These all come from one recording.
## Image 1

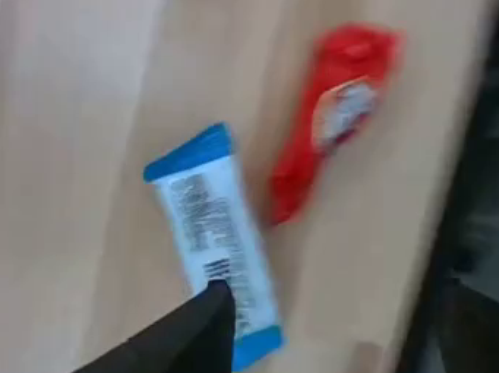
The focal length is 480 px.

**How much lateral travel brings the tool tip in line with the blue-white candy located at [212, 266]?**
4.2 cm left.

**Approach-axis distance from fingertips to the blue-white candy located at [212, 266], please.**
6.9 cm.

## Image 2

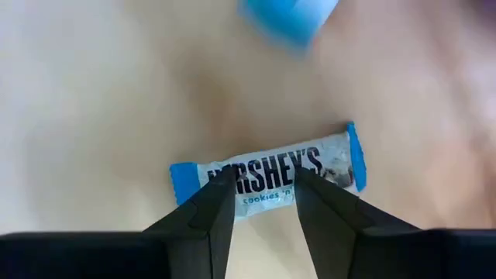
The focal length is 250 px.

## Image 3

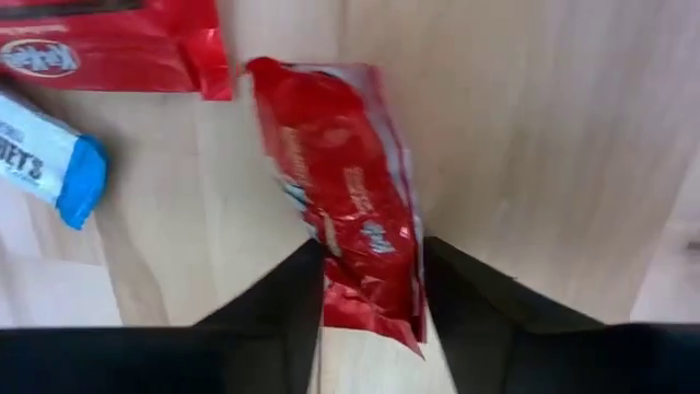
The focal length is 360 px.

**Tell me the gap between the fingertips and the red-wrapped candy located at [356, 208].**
3.3 cm.

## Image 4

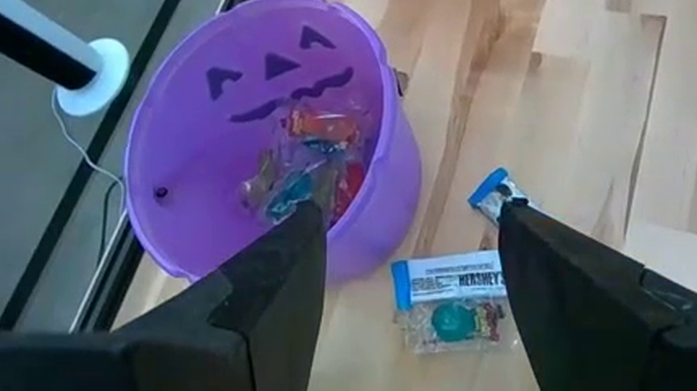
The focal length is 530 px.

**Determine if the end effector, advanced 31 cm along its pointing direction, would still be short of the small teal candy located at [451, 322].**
No.

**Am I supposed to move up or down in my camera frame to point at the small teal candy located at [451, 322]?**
Down.

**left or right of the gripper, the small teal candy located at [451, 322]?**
Right.

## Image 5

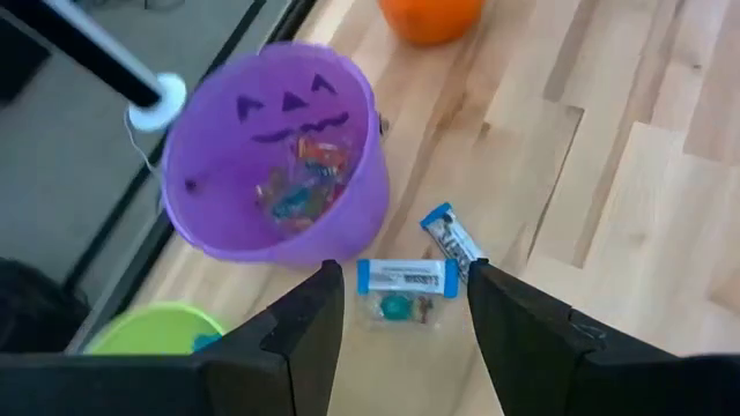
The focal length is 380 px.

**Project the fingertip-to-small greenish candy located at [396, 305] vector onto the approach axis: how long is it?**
19.5 cm.

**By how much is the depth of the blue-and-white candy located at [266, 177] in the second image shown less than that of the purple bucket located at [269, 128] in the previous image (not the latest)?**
31.2 cm.

